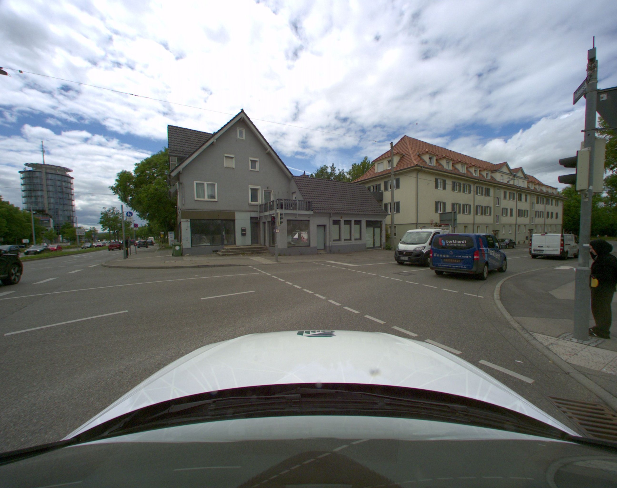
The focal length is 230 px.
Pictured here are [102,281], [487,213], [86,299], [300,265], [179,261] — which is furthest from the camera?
[487,213]

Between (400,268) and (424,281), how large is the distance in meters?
3.33

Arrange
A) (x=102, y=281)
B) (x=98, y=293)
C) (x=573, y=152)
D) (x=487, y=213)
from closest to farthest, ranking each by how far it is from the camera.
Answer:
1. (x=573, y=152)
2. (x=98, y=293)
3. (x=102, y=281)
4. (x=487, y=213)

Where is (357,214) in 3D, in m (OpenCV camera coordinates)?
(4.13, -2.59, 21.26)

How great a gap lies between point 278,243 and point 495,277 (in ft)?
43.8

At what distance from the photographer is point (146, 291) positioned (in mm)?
6871

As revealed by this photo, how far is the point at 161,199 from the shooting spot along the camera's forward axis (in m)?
29.1

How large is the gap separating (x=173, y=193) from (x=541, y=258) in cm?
3482

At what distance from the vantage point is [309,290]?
7.09 metres

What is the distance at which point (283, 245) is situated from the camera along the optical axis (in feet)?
58.5

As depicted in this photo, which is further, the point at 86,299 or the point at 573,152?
the point at 86,299

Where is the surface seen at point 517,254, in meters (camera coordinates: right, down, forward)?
(18.97, 1.09, 21.40)

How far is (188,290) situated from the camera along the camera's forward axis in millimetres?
6987

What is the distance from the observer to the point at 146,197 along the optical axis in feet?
96.0

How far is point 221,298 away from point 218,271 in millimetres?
4843

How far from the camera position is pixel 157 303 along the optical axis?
18.0 feet

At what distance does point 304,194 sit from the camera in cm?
2057

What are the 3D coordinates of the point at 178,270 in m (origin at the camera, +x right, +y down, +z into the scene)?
(-6.44, 1.33, 11.08)

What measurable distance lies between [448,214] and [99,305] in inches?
1183

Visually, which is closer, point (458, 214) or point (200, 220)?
point (200, 220)

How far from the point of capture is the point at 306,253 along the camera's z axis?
62.1ft

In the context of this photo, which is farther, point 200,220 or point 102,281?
point 200,220

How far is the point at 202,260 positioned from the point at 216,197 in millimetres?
6492
